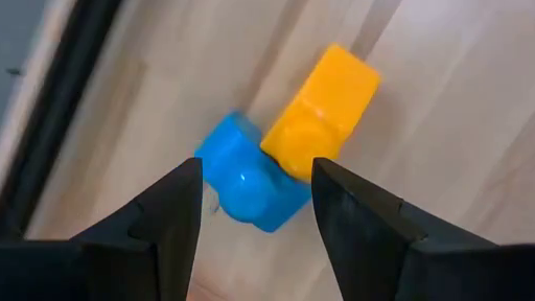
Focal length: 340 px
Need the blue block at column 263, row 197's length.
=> 5.6 centimetres
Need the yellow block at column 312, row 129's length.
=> 6.4 centimetres
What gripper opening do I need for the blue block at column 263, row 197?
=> 2.9 centimetres
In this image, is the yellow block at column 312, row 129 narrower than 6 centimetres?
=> Yes
